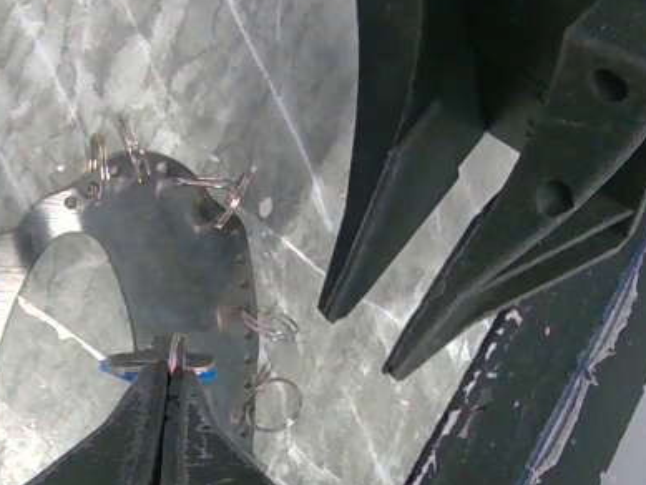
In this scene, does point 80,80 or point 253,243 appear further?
point 253,243

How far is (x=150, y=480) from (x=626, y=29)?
0.116 m

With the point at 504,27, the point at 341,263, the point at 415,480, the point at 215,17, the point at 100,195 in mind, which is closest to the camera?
the point at 504,27

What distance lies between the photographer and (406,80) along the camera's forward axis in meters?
0.183

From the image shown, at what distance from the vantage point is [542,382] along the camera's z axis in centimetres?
37.8

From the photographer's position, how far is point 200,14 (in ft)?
0.866

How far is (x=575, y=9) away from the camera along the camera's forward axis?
0.523ft

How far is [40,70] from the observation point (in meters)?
0.228

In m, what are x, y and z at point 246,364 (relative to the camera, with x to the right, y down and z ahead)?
(-0.030, 0.047, 0.275)

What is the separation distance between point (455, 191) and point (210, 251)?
5.08 inches

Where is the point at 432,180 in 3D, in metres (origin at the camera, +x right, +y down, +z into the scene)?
(0.031, -0.018, 0.224)

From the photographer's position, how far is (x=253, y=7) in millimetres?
277

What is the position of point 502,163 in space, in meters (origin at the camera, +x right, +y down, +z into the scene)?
(0.082, -0.036, 0.361)

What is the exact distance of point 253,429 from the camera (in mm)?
275

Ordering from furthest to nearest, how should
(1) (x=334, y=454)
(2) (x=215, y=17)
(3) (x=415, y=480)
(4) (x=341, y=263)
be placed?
(3) (x=415, y=480) → (1) (x=334, y=454) → (2) (x=215, y=17) → (4) (x=341, y=263)

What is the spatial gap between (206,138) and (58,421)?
0.114 metres

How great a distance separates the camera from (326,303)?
0.224m

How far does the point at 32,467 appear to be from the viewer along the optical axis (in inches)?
8.82

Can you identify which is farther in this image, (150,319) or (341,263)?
(150,319)

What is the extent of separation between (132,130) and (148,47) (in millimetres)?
30

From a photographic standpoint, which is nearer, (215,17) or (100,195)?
(100,195)

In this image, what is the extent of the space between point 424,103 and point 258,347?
124mm

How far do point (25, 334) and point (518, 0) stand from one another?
0.171 meters
